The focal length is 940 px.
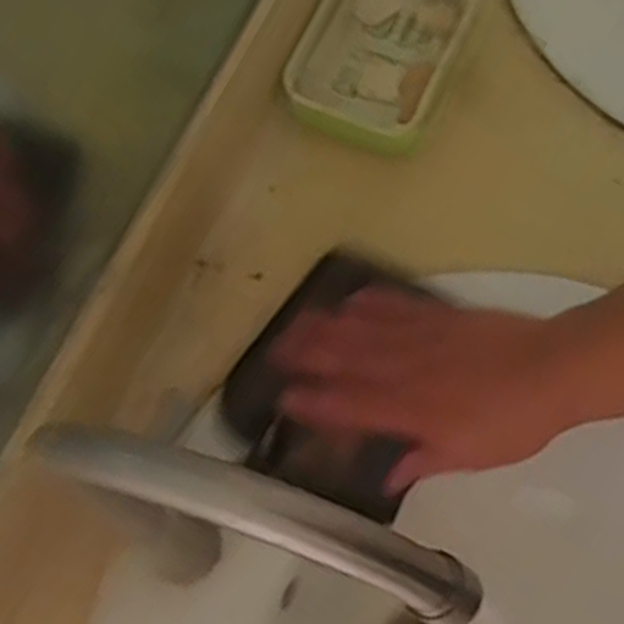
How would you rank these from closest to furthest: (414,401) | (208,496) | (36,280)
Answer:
1. (208,496)
2. (414,401)
3. (36,280)

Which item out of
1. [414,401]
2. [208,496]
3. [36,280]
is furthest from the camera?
[36,280]

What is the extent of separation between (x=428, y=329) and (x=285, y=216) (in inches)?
5.31

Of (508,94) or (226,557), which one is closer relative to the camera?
(226,557)

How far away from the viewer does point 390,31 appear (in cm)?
65.1

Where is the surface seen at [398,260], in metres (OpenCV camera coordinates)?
(0.058, -0.034, 0.620)

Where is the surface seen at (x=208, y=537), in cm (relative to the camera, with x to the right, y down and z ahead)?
(-6.0, 13.0, 53.8)

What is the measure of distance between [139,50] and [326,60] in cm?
12.7

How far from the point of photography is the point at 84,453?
270 mm

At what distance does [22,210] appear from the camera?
613mm

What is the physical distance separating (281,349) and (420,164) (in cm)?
16.1

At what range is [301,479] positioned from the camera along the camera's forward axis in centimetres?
54.1

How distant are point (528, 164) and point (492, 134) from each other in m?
0.03

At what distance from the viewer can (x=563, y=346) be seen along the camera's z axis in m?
0.49

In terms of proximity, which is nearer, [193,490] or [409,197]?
[193,490]

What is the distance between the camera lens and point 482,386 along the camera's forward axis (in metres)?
0.52

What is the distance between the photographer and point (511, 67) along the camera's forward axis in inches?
25.20

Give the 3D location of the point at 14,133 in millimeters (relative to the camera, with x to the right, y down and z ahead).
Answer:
(-193, -115, 632)

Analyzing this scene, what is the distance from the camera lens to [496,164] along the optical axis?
62.2cm

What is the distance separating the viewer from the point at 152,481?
26.4 centimetres

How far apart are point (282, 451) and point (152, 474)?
0.28 meters

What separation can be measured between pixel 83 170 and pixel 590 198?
334mm
